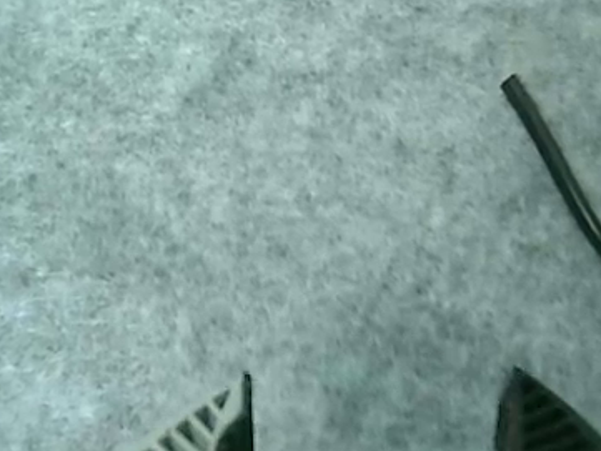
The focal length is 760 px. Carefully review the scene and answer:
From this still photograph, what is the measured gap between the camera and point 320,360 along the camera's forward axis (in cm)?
17.1

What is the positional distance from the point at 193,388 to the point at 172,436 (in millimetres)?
63

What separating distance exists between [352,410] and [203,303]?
0.042 meters

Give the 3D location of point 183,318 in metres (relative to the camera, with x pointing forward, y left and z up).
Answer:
(0.174, 0.027, -0.021)

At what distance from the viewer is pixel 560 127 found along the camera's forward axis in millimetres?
176

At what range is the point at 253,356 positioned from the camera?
0.172 metres

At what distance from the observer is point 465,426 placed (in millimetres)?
167

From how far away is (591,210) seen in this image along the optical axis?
17.2 cm

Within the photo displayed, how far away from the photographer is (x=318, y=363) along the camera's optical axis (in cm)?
17.1

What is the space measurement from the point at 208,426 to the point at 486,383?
0.079 metres

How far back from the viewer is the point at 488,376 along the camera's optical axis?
169 millimetres

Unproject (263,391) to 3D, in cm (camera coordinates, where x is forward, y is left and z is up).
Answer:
(17.0, 0.8, -3.8)

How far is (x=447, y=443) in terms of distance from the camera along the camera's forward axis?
0.167 meters

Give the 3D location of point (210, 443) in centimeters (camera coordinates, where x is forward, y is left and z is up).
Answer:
(10.7, 1.3, -3.1)

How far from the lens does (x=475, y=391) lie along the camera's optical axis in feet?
0.553
